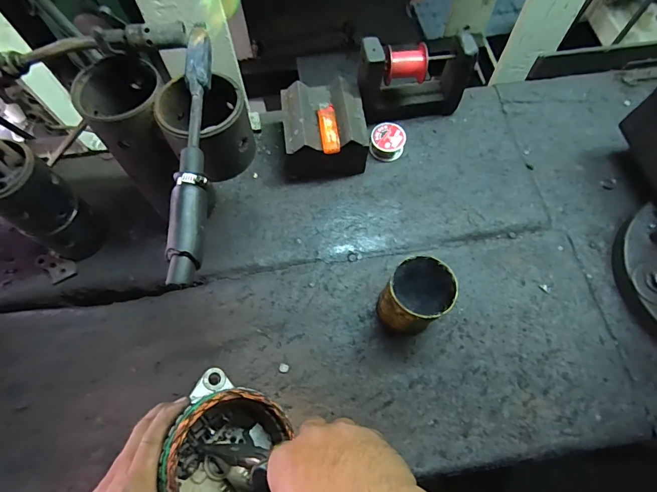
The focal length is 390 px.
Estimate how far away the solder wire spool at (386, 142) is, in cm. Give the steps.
Endpoints: (388, 122), (388, 162)
Actual size ≈ 6.5 cm
Apparent size = 162 - 122 = 40 px
Depth = focal length × actual size / apparent size = 390 × 6.5 / 40 = 63.4 cm
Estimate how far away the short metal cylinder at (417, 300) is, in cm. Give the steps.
Endpoints: (378, 296), (457, 296)
Actual size ≈ 9.9 cm
Apparent size = 457 - 378 = 79 px
Depth = focal length × actual size / apparent size = 390 × 9.9 / 79 = 48.9 cm
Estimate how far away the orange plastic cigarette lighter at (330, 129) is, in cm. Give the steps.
Endpoints: (324, 106), (332, 154)
Actual size ≈ 7.1 cm
Apparent size = √((332 - 324)² + (154 - 106)²) = 49 px
Depth = focal length × actual size / apparent size = 390 × 7.1 / 49 = 56.5 cm
